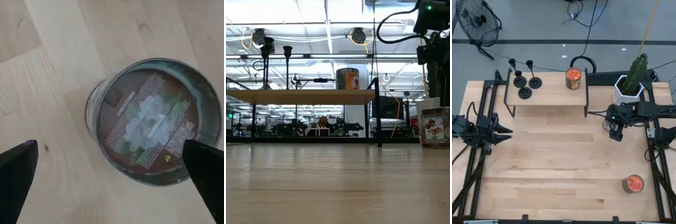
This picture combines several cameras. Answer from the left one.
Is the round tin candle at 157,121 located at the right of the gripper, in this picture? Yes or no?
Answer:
Yes.
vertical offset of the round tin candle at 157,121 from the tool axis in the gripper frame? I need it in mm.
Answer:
5 mm up.
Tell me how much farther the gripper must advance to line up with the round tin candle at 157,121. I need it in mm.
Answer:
Approximately 25 mm.
